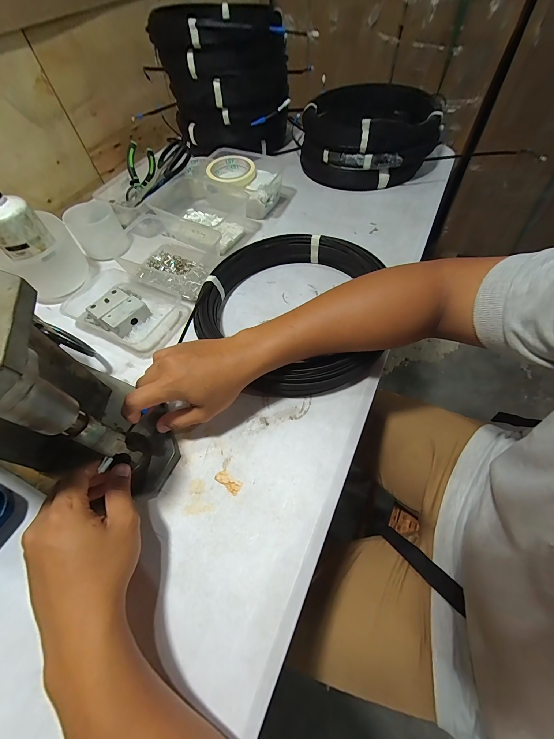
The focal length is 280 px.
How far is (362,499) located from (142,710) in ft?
2.696

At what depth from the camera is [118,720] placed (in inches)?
7.05

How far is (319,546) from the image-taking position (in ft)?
0.944

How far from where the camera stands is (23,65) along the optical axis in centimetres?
57.4

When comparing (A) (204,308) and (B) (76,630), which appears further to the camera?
(A) (204,308)

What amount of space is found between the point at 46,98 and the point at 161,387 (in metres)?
0.807

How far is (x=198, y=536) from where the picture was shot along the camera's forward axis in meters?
0.303

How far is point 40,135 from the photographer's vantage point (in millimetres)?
639

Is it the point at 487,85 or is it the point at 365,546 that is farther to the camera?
the point at 487,85

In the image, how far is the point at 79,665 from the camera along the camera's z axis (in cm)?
18.9

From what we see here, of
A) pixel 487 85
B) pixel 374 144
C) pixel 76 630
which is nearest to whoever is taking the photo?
pixel 76 630

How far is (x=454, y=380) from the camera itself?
3.604 ft

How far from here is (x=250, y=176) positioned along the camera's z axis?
56.8cm

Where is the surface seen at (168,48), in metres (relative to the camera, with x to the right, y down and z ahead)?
(-0.221, -0.653, 0.576)

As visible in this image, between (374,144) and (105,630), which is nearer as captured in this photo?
(105,630)

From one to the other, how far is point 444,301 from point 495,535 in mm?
253

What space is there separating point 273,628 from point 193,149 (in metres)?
0.937

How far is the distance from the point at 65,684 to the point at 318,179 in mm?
824

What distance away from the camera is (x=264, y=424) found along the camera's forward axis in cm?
36.5

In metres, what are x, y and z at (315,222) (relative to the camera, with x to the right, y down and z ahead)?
(0.080, -0.304, 0.584)

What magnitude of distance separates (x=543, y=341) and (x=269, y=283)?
14.95 inches

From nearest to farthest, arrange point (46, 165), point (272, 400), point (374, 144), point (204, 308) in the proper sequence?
point (272, 400)
point (204, 308)
point (374, 144)
point (46, 165)

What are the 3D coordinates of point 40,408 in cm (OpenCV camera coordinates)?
(-16.9, 2.8, 20.2)
